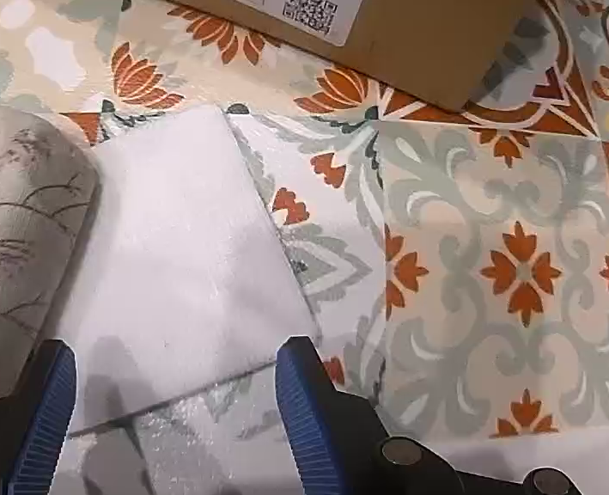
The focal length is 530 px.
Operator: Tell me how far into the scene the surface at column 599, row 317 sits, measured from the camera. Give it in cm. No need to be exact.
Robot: 15 cm.
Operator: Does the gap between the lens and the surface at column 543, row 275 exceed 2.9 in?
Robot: Yes.
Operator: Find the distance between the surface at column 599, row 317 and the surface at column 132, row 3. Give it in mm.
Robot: 196 mm.
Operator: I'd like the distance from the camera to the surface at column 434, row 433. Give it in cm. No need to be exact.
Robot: 14 cm.
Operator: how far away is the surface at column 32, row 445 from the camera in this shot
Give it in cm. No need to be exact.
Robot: 7 cm.
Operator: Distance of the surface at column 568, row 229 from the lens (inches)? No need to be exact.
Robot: 6 in.
